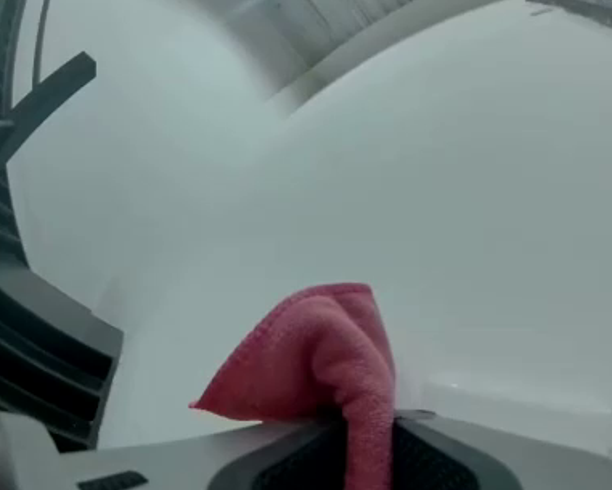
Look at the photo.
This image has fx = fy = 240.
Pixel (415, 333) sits 4 inches from the camera.
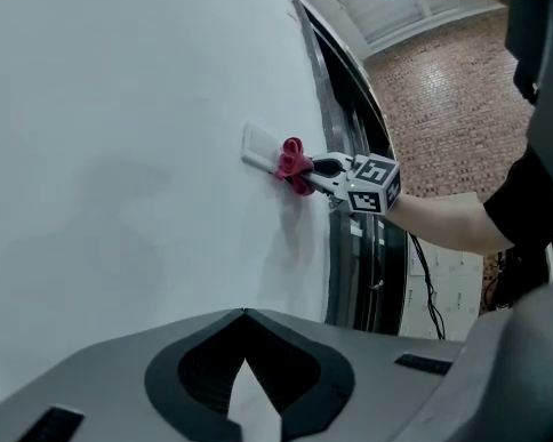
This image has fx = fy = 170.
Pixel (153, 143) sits 7 inches from the camera.
